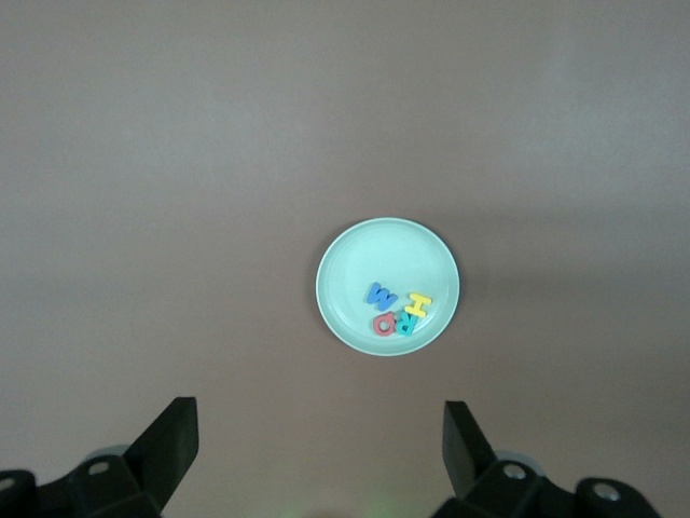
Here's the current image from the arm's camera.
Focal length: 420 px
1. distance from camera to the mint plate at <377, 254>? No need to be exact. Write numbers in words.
Five hundred ninety-seven millimetres
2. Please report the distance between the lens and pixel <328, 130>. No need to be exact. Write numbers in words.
Five hundred sixty-three millimetres
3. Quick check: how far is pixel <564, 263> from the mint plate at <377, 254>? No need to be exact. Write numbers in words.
Two hundred sixty-eight millimetres
